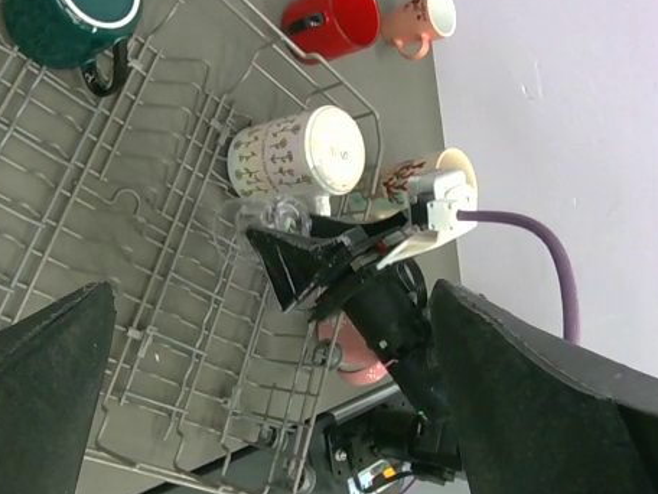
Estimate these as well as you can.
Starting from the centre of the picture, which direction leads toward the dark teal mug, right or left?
left
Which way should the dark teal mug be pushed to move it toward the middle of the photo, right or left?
right
